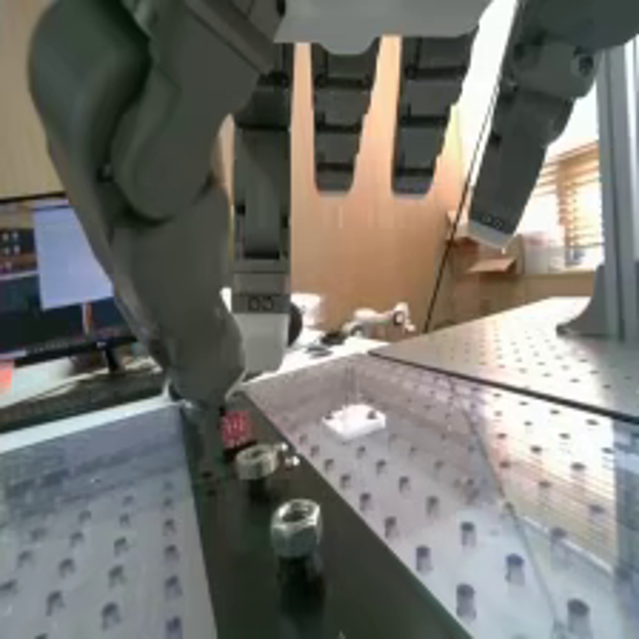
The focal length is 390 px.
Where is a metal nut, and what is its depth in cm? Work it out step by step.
Pixel: (295, 526)
Edges: (272, 529), (320, 529)
Span in pixels = 320 - 272 = 48 px
Real span ~ 1.9 cm
Depth = focal length * real span / span in pixels = 390 * 1.9 / 48 = 15.4 cm
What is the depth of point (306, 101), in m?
2.883
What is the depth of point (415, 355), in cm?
49.9
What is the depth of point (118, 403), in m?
0.819
